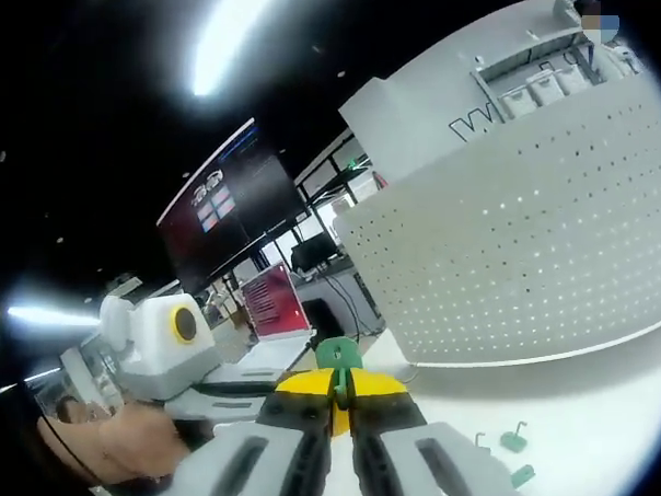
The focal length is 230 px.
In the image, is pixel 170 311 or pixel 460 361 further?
pixel 460 361

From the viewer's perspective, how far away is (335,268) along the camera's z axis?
2.806 metres

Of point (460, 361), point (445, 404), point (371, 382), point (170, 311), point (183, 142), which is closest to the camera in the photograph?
point (371, 382)

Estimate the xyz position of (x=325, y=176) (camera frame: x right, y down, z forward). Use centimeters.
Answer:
(-10.3, -141.8, 447.3)

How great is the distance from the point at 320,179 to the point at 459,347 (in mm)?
4529

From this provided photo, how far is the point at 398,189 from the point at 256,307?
28.53 inches

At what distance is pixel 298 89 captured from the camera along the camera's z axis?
224.1 cm

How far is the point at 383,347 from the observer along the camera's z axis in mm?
609

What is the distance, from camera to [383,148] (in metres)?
2.675

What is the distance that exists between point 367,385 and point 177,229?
0.876 meters

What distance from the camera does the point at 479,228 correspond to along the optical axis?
26.3cm

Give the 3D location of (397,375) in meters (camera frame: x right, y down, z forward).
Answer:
(0.154, 0.292, 0.461)

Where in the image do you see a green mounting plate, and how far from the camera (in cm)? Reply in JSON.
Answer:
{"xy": [338, 357], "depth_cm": 11.9}

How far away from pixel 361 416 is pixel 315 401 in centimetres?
1.8

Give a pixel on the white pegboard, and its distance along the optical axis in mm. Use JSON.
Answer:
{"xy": [521, 243], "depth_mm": 226}

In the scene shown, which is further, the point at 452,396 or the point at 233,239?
the point at 233,239

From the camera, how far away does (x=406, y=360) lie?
0.494 meters

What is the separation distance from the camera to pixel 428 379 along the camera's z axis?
39.1 centimetres

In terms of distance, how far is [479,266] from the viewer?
11.08 inches
